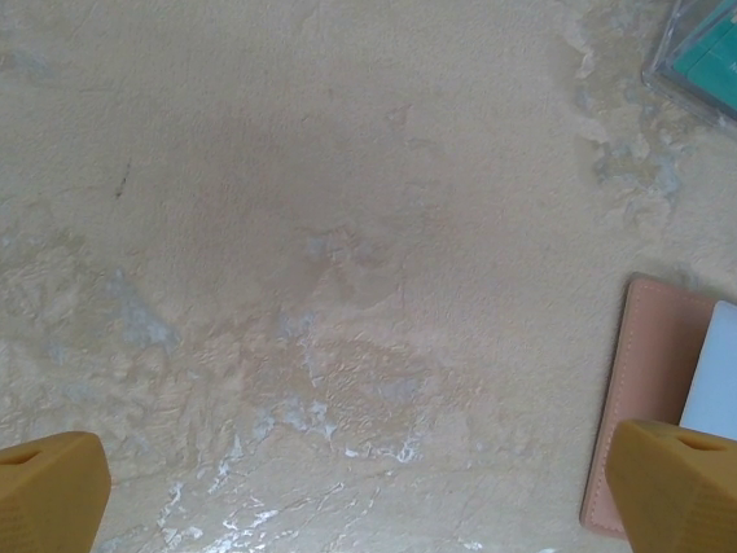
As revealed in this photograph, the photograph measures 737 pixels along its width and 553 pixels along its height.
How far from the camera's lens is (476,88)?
0.683 ft

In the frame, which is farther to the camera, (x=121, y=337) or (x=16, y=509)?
(x=121, y=337)

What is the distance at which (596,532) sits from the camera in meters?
0.209

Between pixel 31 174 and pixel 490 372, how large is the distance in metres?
0.185

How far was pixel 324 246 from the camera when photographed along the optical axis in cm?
19.1

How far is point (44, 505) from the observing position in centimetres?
7.6

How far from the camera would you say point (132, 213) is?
0.579 feet

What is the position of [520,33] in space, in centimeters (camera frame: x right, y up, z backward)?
(6.5, 10.4, -21.4)

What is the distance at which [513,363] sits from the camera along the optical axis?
20.5 centimetres

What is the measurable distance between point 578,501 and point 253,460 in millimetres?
131

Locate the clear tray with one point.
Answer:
[683, 53]

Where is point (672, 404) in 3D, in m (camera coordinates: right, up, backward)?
(0.129, -0.054, -0.219)

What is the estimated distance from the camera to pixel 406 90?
0.661ft

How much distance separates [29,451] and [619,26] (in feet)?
0.860

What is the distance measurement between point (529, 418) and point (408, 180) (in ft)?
0.349

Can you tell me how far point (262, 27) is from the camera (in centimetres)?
19.0

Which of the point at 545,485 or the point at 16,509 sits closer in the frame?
the point at 16,509

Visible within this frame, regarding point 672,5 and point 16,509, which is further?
point 672,5
